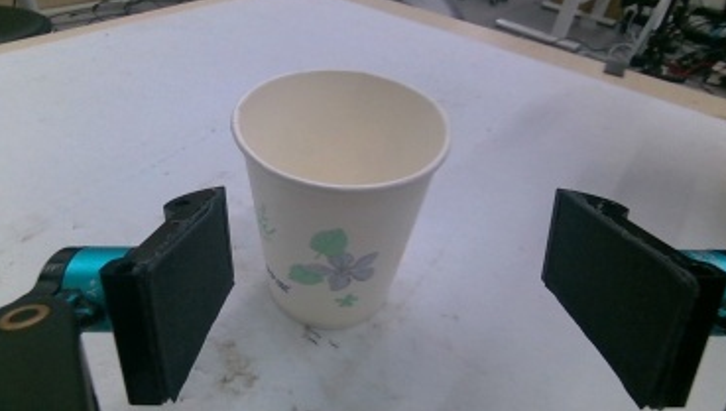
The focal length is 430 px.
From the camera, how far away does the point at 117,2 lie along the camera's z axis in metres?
2.19

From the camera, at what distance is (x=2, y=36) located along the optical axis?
820 millimetres

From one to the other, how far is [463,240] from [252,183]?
0.410ft

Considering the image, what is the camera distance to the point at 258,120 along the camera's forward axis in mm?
144

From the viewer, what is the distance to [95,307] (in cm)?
7.3

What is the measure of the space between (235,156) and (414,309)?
141 mm

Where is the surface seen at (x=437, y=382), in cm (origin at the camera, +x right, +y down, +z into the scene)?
(2.8, 6.7, 16.1)

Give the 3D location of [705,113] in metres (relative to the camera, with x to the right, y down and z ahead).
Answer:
(0.313, -0.085, 0.397)

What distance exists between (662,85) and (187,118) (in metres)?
0.47

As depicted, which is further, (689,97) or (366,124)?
(689,97)

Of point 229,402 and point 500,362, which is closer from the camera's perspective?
point 229,402

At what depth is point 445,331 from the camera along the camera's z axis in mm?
178

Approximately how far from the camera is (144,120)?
27.0cm

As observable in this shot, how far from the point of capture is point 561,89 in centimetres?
38.1

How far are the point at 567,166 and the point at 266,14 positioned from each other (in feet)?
1.09

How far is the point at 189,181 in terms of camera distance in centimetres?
23.1

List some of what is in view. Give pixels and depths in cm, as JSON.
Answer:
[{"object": "lone upright cup", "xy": [341, 193], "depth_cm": 11.4}]

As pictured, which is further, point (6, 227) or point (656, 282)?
point (6, 227)
